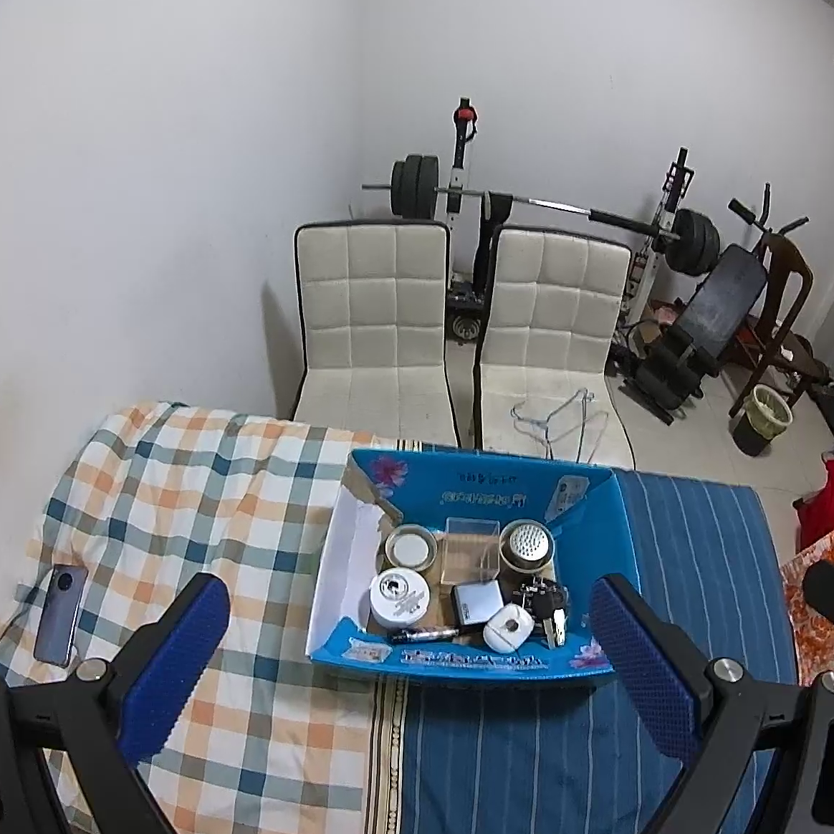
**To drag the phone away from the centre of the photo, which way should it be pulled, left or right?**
left

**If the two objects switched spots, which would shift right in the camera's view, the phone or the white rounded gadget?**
the phone

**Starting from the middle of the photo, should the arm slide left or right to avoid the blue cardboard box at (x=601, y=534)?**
left

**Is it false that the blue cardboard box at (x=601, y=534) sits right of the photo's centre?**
no

